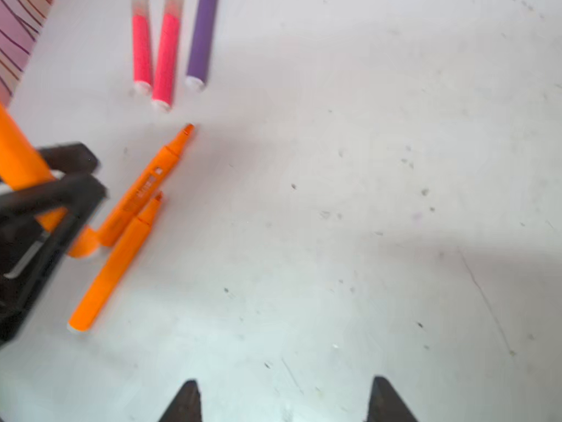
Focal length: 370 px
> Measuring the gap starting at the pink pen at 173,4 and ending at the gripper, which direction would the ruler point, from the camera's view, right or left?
right
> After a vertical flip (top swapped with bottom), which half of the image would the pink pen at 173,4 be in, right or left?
left
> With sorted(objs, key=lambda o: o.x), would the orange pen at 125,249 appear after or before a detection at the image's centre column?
before
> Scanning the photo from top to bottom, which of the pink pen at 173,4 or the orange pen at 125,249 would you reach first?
the pink pen
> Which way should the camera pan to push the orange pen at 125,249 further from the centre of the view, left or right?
right
